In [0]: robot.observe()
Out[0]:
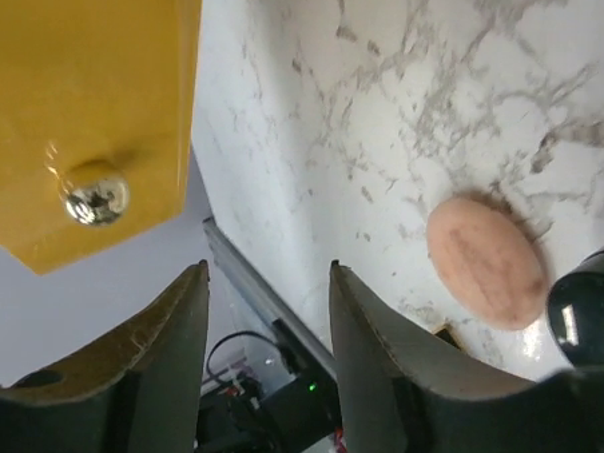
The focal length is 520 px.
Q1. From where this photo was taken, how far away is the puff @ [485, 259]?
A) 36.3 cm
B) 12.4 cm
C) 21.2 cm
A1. C

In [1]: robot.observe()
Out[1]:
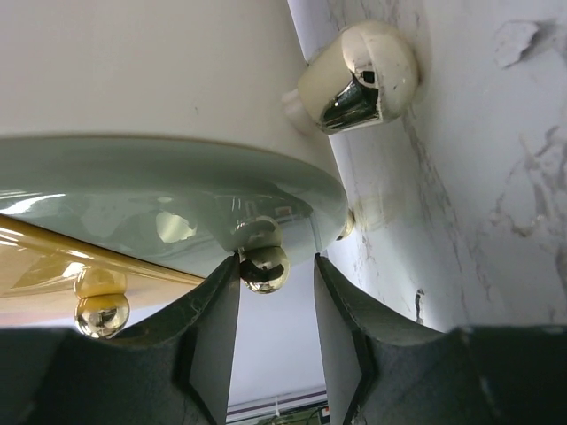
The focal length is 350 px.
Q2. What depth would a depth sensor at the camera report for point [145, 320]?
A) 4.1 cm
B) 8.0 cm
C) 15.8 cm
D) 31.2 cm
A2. B

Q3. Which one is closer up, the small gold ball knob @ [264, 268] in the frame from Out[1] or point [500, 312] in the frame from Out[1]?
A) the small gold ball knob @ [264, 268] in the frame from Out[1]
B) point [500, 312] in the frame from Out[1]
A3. B

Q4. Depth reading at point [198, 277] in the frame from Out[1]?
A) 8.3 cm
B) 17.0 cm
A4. B

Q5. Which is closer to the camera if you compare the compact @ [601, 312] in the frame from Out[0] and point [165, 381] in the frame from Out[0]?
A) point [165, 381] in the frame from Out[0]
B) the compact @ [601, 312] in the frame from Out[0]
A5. A

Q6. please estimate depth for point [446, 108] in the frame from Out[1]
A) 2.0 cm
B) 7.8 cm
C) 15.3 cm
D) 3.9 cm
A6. B

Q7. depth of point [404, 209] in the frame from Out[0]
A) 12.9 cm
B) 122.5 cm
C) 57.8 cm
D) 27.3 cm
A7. D

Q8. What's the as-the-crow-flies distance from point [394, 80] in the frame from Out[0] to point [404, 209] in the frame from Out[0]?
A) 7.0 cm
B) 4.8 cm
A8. A

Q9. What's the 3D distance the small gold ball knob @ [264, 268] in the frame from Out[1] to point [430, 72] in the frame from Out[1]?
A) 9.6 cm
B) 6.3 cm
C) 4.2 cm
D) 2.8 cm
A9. A

